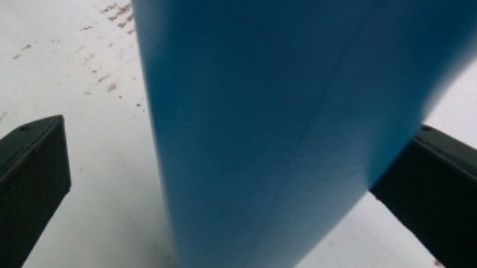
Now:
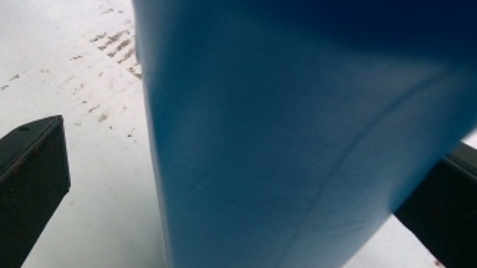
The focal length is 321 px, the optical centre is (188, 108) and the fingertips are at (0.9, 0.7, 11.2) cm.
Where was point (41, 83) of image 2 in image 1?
[52, 52]
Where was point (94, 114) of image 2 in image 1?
[104, 83]
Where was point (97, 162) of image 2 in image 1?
[107, 129]
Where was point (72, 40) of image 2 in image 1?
[83, 11]
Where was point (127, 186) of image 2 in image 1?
[135, 155]
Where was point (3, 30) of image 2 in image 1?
[15, 1]
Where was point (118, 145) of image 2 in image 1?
[127, 113]
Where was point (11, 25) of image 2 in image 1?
out of view
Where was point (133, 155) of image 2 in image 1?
[141, 124]
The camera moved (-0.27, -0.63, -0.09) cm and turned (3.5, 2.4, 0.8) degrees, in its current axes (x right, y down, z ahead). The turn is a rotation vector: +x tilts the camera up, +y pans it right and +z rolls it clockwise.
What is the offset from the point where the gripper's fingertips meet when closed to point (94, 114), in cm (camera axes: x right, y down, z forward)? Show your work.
Match in image 1: (104, 83)
Lens distortion: small
With the camera's turn undone = (104, 83) rotated by (-3.5, -2.4, -0.8) degrees = (90, 104)
Parallax in y = 104 - 114 = -10 px
Pixels from centre = 104 - 108 = -4 px
Depth = (focal length * move down - pixels from centre * move ahead) / parallax = (321 * (-0.63) - (-4) * (-0.09)) / (-10) = (-202.23 - 0.36) / (-10) = -202.59 / (-10) = 20.3 cm
Right of the camera = (x - centre x) * depth / focal length = (94 - 188) * 20.3 / 321 = -5.9 cm
Down from the camera = (y - centre y) * depth / focal length = (114 - 108) * 20.3 / 321 = 0.4 cm
From the fingertips = (right, down, depth) - fingertips = (-5.9, 0.4, 20.3) - (0.9, 0.7, 11.2) = (-6.8, -0.3, 9.1) cm
If I closed now, would that point be between the fingertips? no
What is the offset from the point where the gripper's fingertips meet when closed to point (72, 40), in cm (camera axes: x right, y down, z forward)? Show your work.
Match in image 1: (83, 11)
Lens distortion: small
With the camera's turn undone = (83, 11) rotated by (-3.5, -2.4, -0.8) degrees = (69, 32)
Parallax in y = 32 - 40 = -8 px, too small to triangulate
Estimated depth ~ 25.2 cm
Right of the camera = (x - centre x) * depth / focal length = (72 - 188) * 25.2 / 321 = -9.1 cm
Down from the camera = (y - centre y) * depth / focal length = (40 - 108) * 25.2 / 321 = -5.3 cm
From the fingertips = (right, down, depth) - fingertips = (-9.1, -5.3, 25.2) - (0.9, 0.7, 11.2) = (-10.0, -6.0, 14.0) cm
If I closed now, would that point be between the fingertips? no
